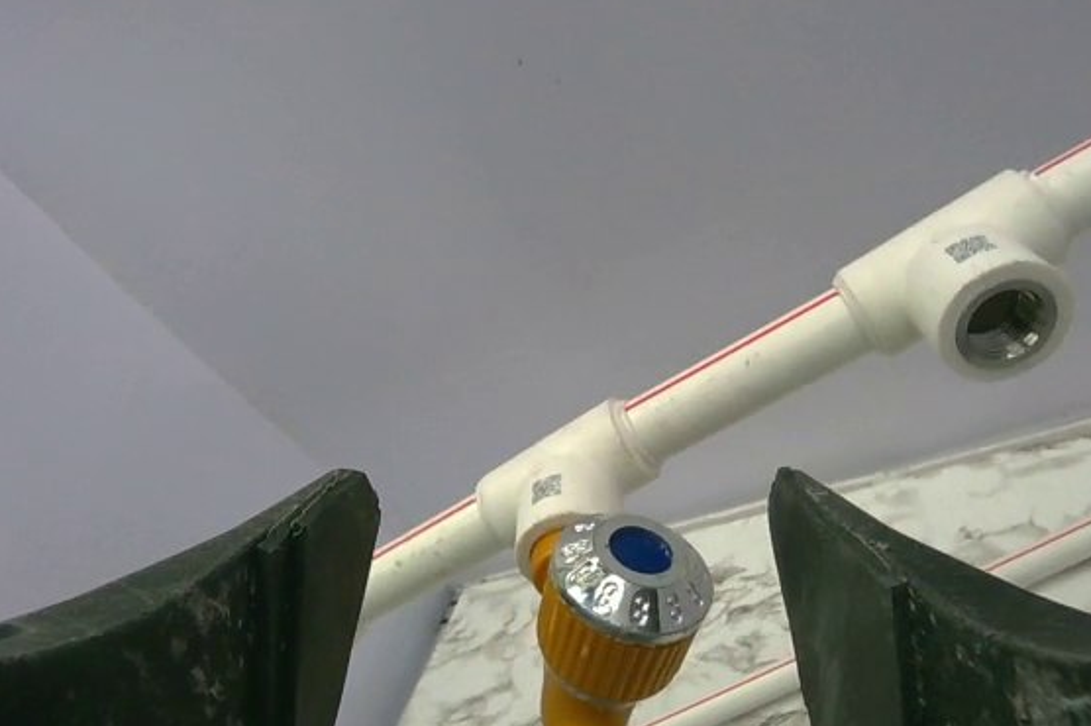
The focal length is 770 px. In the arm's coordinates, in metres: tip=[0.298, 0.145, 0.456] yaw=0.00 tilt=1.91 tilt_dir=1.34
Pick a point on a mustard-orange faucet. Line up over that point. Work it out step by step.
Mustard-orange faucet: at (624, 589)
Spot straight below the gripper: (678, 621)
Gap right in the picture ≈ -0.007 m
Gap up in the picture ≈ 0.005 m
Picture right, in the arm's axes = (cos(yaw), sin(yaw)) = (cos(0.00), sin(0.00)) = (1.000, 0.000)
Picture up, in the arm's axes = (-sin(yaw), cos(yaw)) = (0.000, 1.000)
Move = gap right · picture right + gap up · picture up = -0.007 · (1.000, 0.000) + 0.005 · (0.000, 1.000) = (-0.007, 0.005) m
Target = tip + move = (0.298, 0.145) + (-0.007, 0.005) = (0.291, 0.150) m
Distance to move = √((-0.007)² + 0.005²) = 0.009 m
Already lined up (within 0.02 m)? 0.009 < 0.02, so yes
